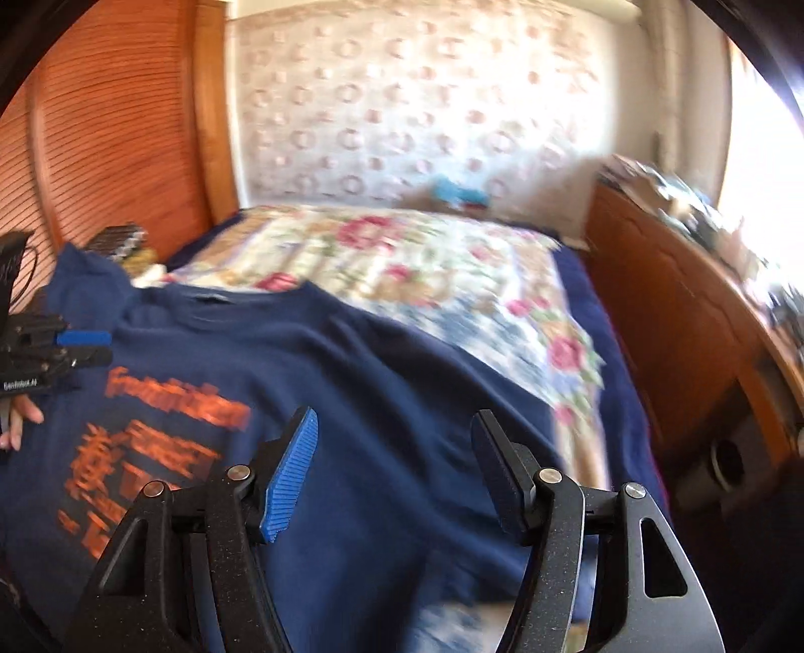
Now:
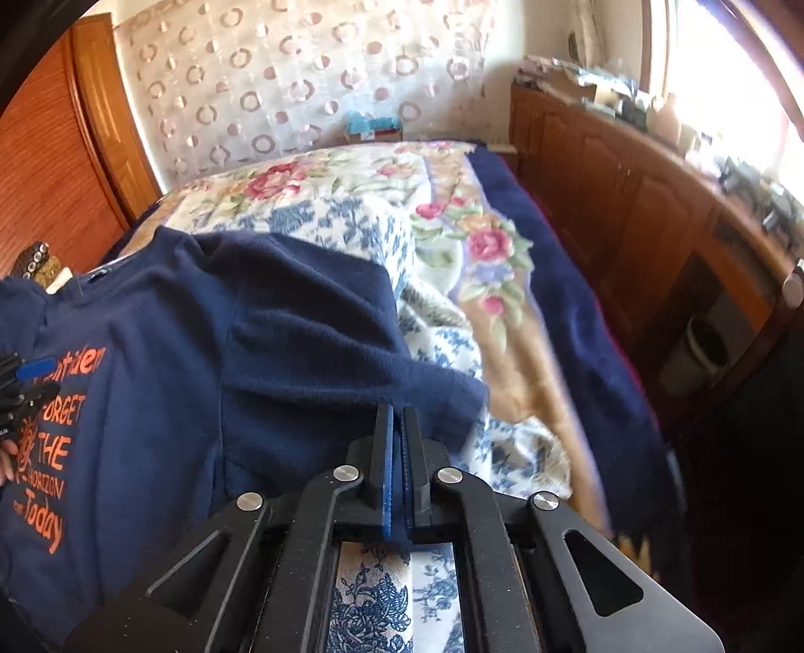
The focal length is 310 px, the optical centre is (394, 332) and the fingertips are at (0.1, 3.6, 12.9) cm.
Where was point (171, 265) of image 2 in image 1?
[331, 337]
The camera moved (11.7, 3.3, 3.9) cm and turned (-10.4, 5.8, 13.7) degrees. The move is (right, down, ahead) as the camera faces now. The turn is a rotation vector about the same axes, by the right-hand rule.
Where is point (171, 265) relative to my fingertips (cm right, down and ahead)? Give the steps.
In image 1: (331, 337)
Lens distortion: too large to triangulate
Depth by eye ≈ 21.7 cm
Right of the camera ≈ -19.7 cm
Down from the camera ≈ -5.9 cm
Offset = (right, down, depth) − fingertips = (-19.7, -5.9, 21.7) − (0.1, 3.6, 12.9) = (-19.8, -9.5, 8.8) cm
Between the fingers? no
